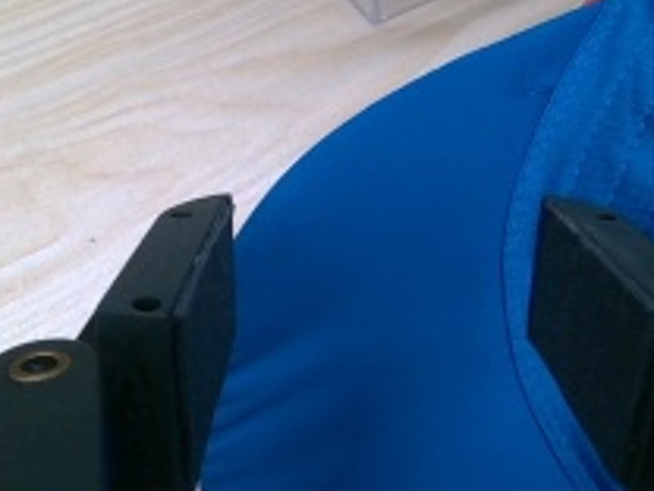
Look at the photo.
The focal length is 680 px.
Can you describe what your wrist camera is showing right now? I'm looking down past my two black gripper fingers at a blue fabric item that looks like a cap, with its smooth curved brim between them. It rests on a pale surface with a wood-grain look. The corner of something clear, probably plastic, shows at the top edge.
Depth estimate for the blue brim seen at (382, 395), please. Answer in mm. 135
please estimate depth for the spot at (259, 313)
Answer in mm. 119
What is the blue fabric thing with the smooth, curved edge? It looks like a cap
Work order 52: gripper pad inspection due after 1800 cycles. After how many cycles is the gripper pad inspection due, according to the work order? The inspection is due after 1800 cycles.
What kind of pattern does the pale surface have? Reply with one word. Woodgrain
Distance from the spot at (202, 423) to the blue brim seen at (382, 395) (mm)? 57
